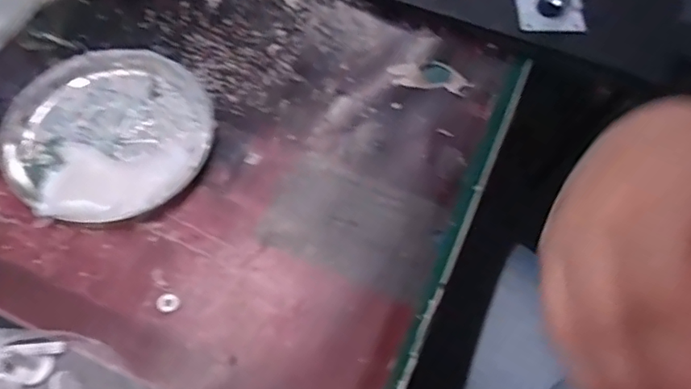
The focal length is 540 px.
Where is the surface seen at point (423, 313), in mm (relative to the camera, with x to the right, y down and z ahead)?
(44, 69, 306)

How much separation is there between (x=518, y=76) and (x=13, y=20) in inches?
14.69

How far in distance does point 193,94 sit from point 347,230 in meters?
0.145

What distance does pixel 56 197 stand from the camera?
307 millimetres

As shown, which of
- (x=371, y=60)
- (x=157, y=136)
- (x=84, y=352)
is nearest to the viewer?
(x=84, y=352)

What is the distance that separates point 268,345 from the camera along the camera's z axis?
0.290 metres

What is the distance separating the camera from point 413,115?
37.4 cm

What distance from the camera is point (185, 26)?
0.404 meters

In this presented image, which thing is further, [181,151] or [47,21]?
[47,21]

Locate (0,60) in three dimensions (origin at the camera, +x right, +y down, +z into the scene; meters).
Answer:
(-0.247, -0.095, 0.377)

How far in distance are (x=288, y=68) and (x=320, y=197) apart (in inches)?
4.26

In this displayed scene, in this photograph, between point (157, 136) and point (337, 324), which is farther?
point (157, 136)

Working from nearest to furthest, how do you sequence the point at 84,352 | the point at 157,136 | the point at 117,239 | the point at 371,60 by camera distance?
1. the point at 84,352
2. the point at 117,239
3. the point at 157,136
4. the point at 371,60

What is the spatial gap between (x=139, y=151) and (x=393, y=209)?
16.8cm

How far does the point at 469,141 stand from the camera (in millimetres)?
366

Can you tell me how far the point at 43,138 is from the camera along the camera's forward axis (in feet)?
1.140

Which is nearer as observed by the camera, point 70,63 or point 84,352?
point 84,352

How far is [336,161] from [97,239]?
15.5 centimetres

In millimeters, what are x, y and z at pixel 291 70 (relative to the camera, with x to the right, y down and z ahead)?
(-40, -87, 387)

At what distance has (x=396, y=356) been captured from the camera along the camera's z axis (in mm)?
293

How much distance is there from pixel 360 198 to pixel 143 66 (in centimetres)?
18.2

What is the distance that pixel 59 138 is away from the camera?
1.142 feet

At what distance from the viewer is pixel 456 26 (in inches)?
15.87
